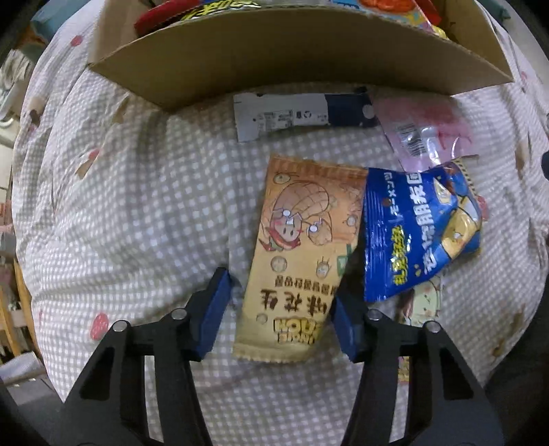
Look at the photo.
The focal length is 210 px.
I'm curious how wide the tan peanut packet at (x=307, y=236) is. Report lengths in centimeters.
approx. 4.2 cm
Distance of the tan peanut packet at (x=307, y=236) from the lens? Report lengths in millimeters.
approx. 96 mm
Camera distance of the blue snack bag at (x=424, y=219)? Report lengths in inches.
approx. 3.6 in
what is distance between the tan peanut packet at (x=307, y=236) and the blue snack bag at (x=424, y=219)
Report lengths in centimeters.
approx. 6.3 cm
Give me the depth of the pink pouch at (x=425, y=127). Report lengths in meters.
approx. 0.117 m
